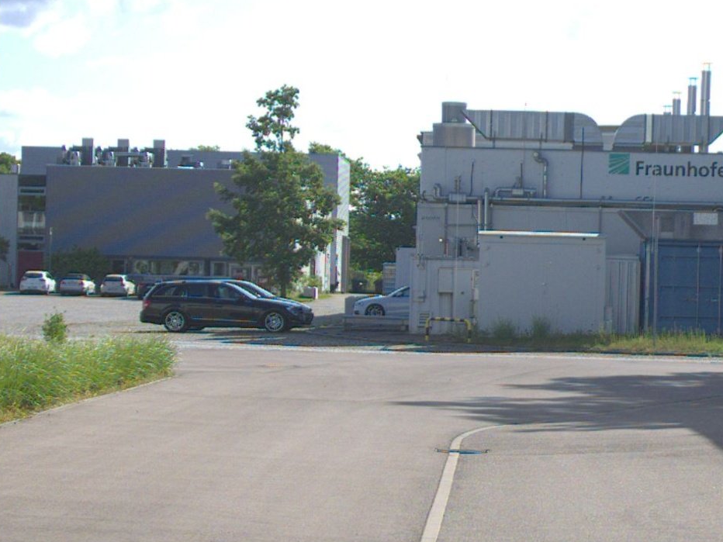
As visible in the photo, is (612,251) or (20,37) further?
(612,251)

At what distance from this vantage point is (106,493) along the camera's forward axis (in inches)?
709

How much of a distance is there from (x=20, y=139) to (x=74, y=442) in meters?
15.1

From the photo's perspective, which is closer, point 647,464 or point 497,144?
point 647,464

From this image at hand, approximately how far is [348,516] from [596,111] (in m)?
55.4

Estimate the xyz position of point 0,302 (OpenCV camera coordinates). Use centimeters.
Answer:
(-495, 42, 3664)

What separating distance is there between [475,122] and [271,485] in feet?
185

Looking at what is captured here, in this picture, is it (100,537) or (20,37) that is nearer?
(100,537)

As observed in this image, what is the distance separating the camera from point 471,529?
1671 cm

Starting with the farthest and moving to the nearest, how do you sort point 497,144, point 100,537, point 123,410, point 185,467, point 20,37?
1. point 497,144
2. point 20,37
3. point 123,410
4. point 185,467
5. point 100,537

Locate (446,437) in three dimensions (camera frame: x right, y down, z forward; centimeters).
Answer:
(85, 166, 2668)

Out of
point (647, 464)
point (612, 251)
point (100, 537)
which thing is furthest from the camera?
point (612, 251)

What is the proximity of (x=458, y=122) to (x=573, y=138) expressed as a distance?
3.95 m

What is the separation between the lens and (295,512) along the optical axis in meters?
17.5

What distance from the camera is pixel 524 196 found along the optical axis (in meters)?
71.6

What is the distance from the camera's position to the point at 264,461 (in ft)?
72.0

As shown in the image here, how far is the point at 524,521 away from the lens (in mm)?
17217

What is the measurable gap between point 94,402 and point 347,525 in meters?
12.6

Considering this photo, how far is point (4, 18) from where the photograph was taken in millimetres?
36405

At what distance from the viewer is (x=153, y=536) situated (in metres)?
15.2

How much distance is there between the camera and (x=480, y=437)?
88.0 feet

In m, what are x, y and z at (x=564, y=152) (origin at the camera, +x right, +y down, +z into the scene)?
(5.46, -3.18, 71.58)

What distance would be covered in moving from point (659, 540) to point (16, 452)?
7.38 m
